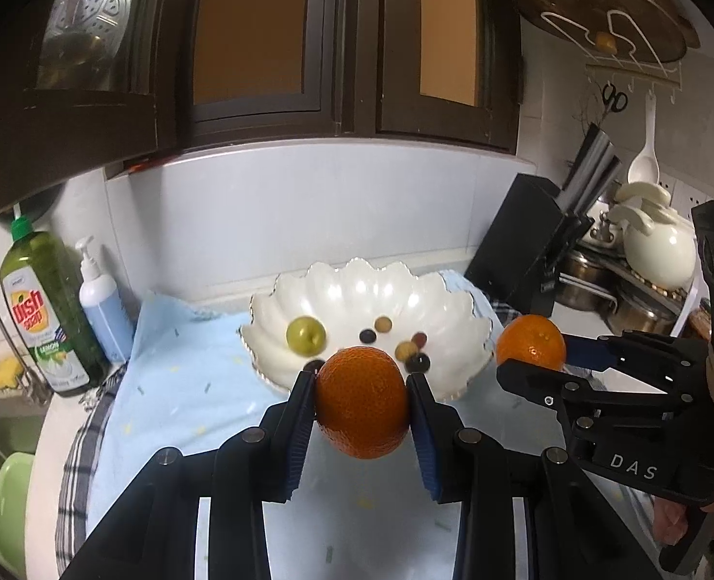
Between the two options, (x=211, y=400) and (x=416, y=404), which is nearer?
(x=416, y=404)

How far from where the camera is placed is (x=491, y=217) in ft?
1.784

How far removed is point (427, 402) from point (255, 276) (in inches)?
14.96

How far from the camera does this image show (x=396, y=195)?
1.467ft

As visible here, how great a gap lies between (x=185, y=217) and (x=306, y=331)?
22.4 cm

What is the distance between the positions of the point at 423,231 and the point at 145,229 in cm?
43.7

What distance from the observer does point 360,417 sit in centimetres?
9.2

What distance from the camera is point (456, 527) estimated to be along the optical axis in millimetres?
176

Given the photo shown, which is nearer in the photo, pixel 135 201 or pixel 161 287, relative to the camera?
pixel 135 201

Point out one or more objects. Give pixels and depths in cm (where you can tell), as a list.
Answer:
- black knife block [525, 251]: 39.9 cm
- light blue cloth [185, 392]: 29.6 cm
- white pump bottle [103, 304]
- white scalloped bowl [442, 309]: 39.2 cm
- green fruit [306, 336]: 33.4 cm
- white kettle [656, 246]

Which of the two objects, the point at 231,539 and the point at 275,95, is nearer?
the point at 231,539

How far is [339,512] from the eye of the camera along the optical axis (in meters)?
0.194

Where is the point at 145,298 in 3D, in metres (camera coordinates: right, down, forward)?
(-0.305, 0.008, 0.352)

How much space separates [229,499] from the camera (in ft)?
0.157

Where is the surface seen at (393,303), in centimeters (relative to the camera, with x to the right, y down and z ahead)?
(5.2, 1.9, 43.1)

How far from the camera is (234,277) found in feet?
1.348

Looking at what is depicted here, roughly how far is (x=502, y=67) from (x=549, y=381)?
26.09 inches

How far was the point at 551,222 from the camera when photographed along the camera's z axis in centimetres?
34.1
